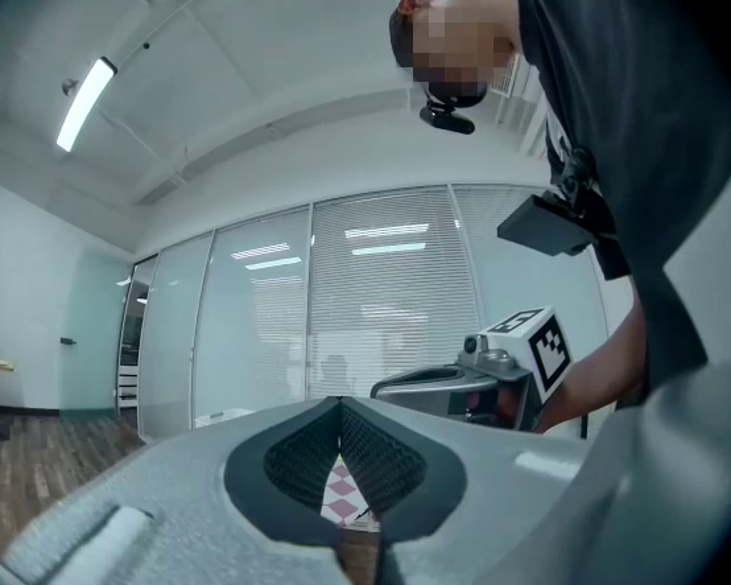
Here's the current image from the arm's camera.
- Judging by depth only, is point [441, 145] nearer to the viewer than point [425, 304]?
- no
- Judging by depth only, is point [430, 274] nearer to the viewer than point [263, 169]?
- yes
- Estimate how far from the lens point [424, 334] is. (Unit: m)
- 1.18 m
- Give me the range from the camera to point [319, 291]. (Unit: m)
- 1.34 m
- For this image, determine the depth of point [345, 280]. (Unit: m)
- 1.34 m
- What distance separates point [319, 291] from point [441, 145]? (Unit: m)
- 1.67 m
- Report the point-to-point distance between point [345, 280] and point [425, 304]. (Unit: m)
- 0.55 m
